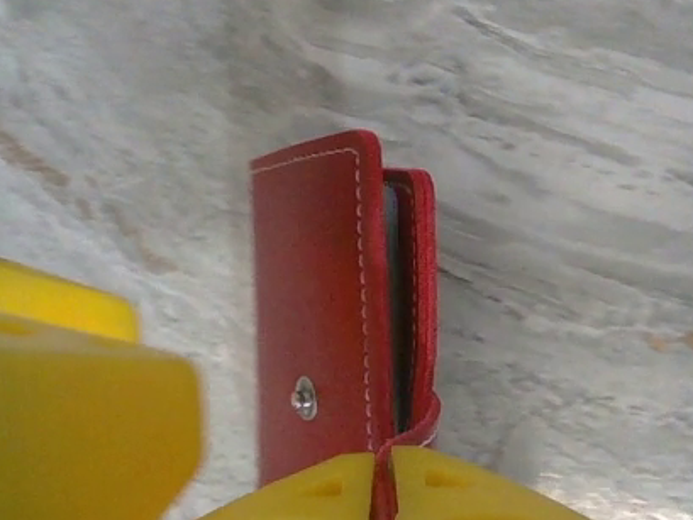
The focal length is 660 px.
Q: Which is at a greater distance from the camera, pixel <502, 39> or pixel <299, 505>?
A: pixel <502, 39>
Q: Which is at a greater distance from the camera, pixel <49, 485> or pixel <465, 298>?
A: pixel <465, 298>
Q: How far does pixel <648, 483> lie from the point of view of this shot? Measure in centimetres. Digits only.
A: 14
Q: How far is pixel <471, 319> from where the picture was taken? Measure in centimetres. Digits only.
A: 16
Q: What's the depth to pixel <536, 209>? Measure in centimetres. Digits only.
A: 15
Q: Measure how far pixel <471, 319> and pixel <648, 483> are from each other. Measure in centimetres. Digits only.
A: 5
